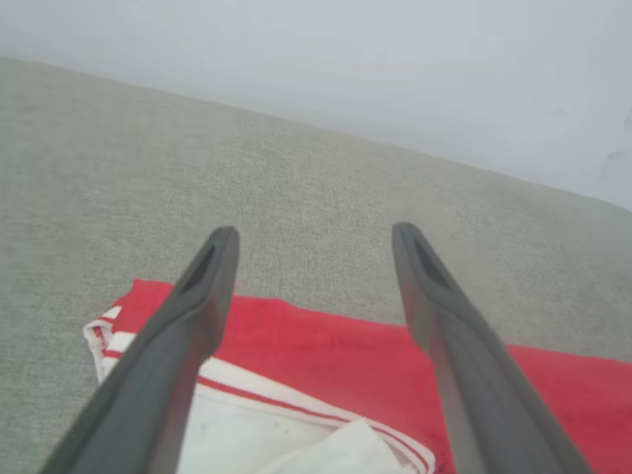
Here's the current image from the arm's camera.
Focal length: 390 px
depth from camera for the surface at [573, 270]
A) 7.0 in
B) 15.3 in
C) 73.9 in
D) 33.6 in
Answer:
B
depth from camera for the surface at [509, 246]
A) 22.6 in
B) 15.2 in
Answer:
B
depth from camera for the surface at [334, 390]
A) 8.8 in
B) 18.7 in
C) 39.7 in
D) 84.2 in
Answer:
A
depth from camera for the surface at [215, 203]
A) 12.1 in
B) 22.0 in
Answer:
A
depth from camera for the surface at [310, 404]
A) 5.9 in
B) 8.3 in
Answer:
B
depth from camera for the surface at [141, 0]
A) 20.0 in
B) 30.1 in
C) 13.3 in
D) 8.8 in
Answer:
A
